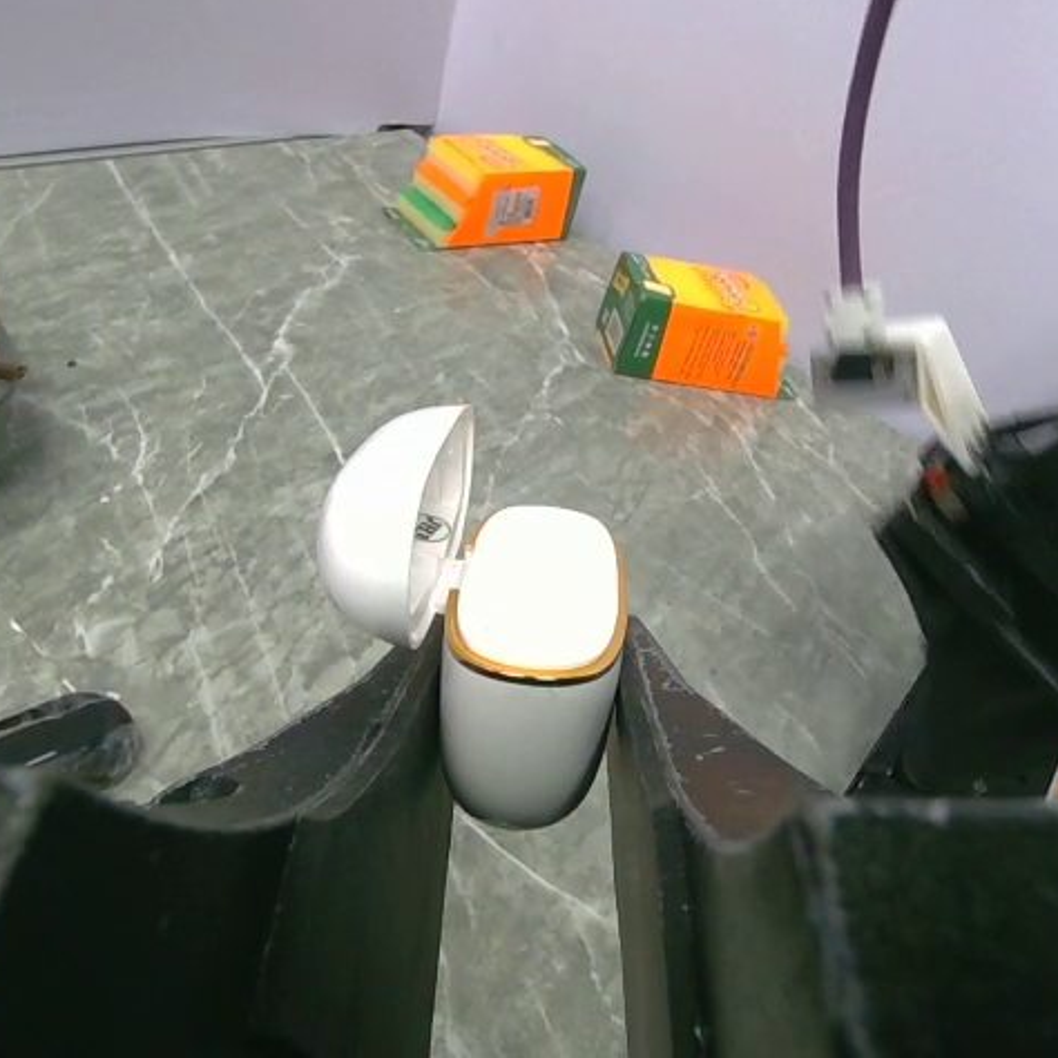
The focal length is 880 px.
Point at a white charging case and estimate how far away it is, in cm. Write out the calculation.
Pixel: (536, 599)
Endpoints: (385, 426), (595, 769)
Span in the image = √((595 − 385)² + (769 − 426)²) = 402 px
True span ≈ 5.3 cm
Distance from the camera = focal length × true span / span in the image = 880 × 5.3 / 402 = 11.6 cm
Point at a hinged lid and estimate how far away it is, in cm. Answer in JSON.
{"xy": [396, 501], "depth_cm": 10.6}
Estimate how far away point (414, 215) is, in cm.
74.2
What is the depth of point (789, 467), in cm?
63.2
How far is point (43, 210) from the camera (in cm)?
60.5
